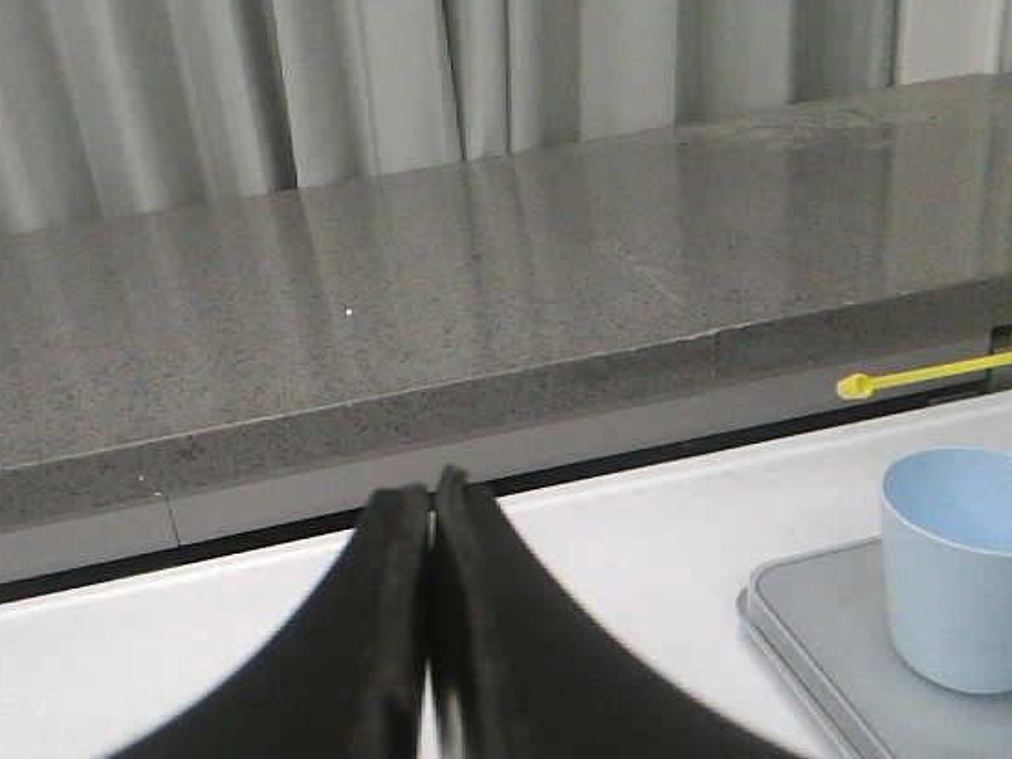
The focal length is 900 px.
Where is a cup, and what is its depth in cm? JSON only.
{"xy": [943, 569], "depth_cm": 35.6}
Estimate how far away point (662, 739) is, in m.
0.063
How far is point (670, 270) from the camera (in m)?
0.710
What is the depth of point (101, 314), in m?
0.790
